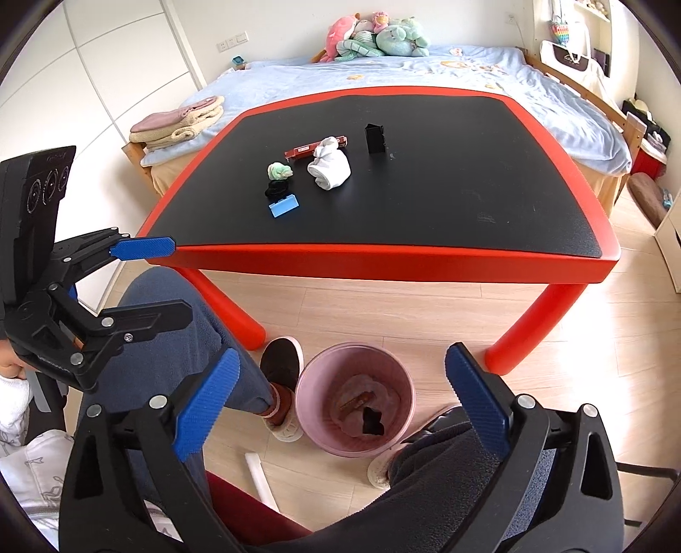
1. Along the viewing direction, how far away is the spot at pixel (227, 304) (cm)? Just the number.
58.3
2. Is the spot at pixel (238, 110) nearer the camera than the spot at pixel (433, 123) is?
no
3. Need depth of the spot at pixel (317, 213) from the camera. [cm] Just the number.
28.2
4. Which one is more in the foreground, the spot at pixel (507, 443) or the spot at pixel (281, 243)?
spot at pixel (507, 443)
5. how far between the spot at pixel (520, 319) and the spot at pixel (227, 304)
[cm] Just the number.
63.6
